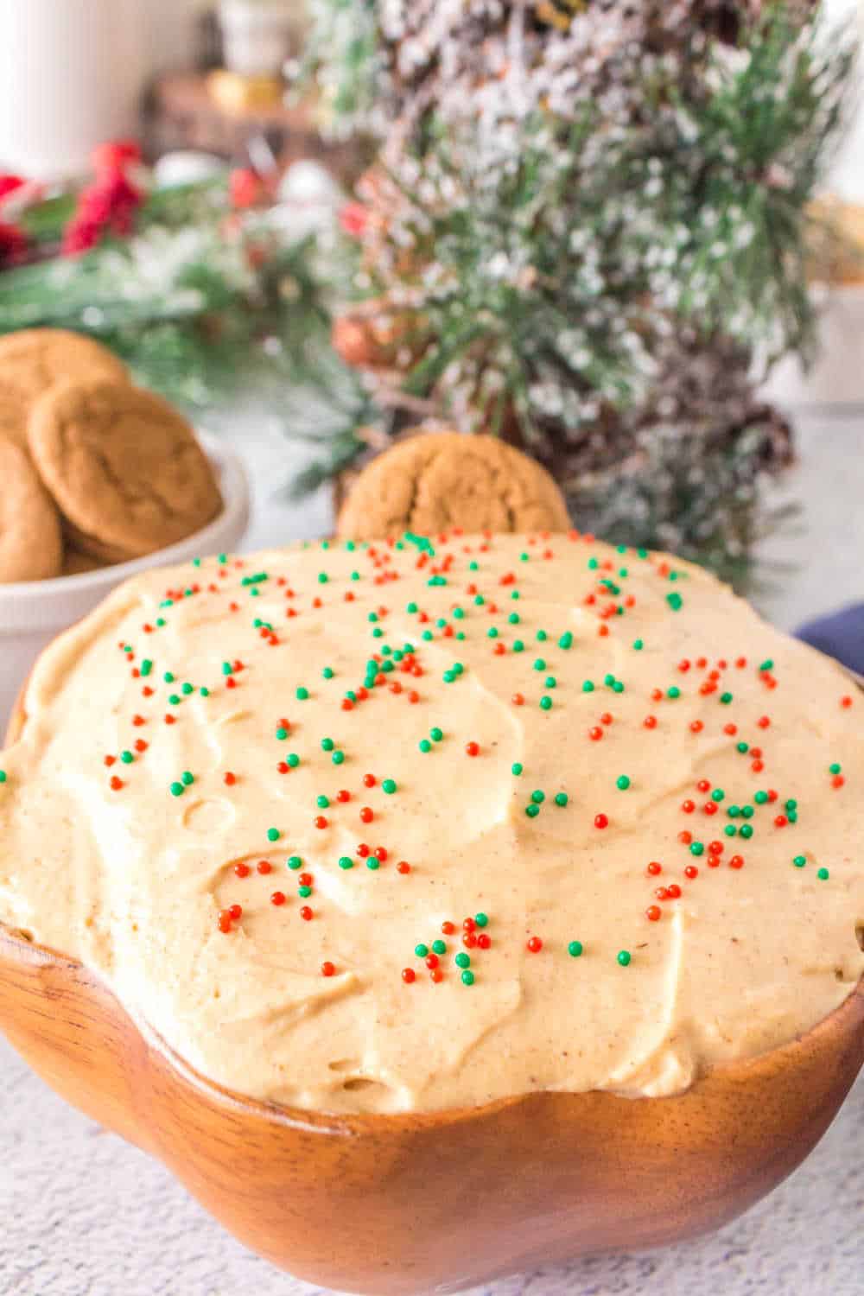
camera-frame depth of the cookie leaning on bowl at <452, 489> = 42.0 centimeters
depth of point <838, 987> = 31.2 centimeters
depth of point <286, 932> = 31.5 centimeters
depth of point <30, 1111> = 37.2 centimeters
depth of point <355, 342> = 51.7 centimeters
